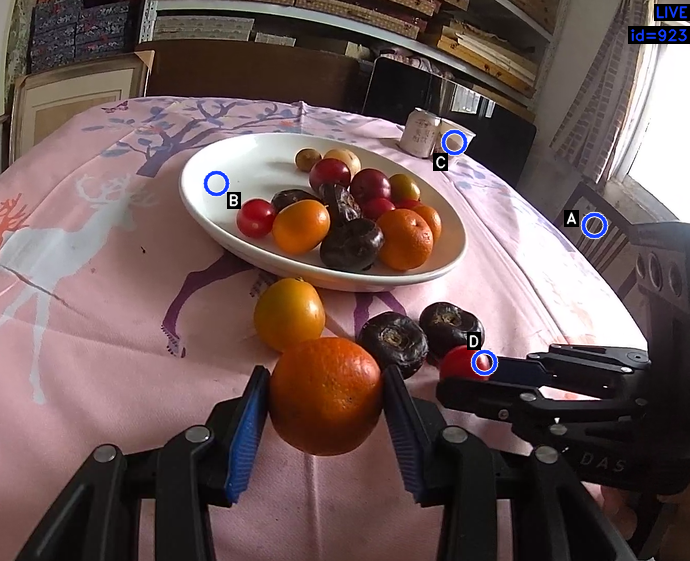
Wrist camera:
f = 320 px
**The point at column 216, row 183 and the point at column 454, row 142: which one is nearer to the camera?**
the point at column 216, row 183

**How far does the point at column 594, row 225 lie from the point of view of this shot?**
It's roughly 30.7 inches from the lens.

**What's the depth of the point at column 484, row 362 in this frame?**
Around 6.2 inches.

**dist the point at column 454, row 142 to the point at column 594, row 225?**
About 25.0 inches apart.

